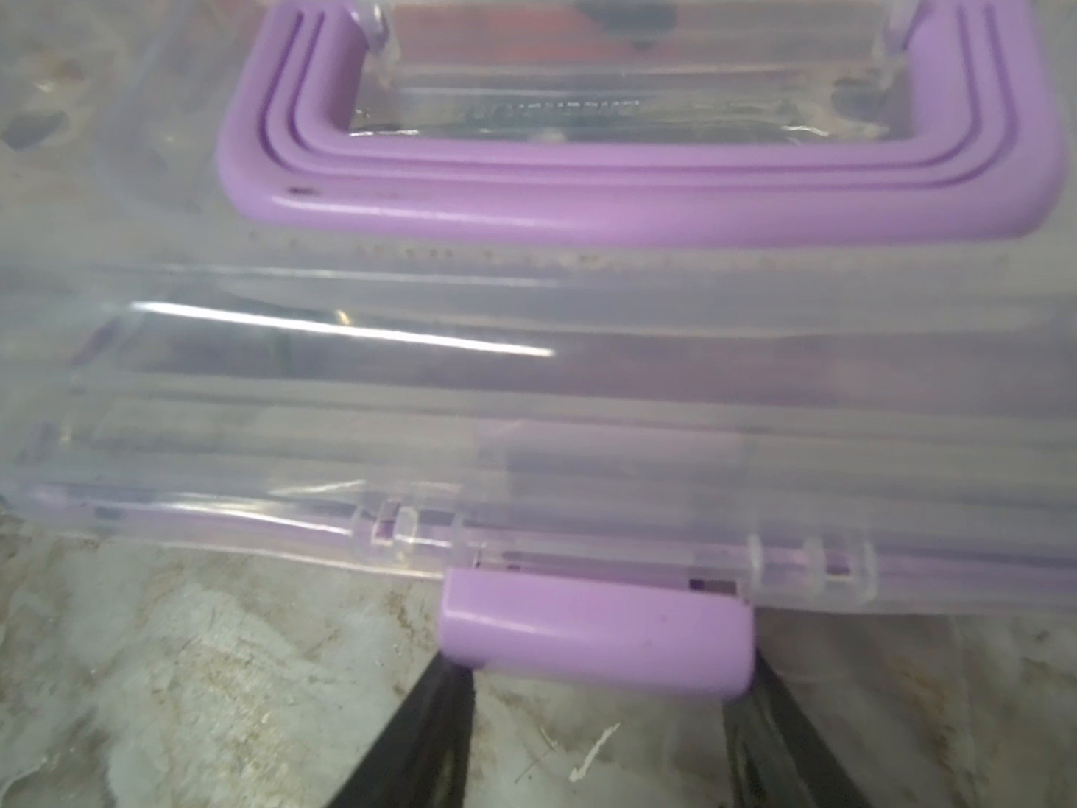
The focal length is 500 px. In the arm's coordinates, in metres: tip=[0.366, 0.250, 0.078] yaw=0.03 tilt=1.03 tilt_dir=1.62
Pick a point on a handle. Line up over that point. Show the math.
Handle: pixel (635, 192)
Going straight down, the gripper lands at: (609, 682)
Gap right in the image: about 0.007 m
Gap up in the image: about 0.053 m
Image right, in the arm's axes = (cos(yaw), sin(yaw)) = (cos(0.03), sin(0.03)) = (1.000, 0.030)
Image up, in the arm's axes = (-sin(yaw), cos(yaw)) = (-0.030, 1.000)
Move = gap right * image right + gap up * image up = 0.007 * (1.000, 0.030) + 0.053 * (-0.030, 1.000) = (0.005, 0.053) m
New position = tip + move = (0.366, 0.250) + (0.005, 0.053) = (0.371, 0.303) m
Distance to move = sqrt(0.005^2 + 0.053^2) = 0.053 m
Lined up before the move (within 0.02 m)? 0.053 >= 0.02, so no
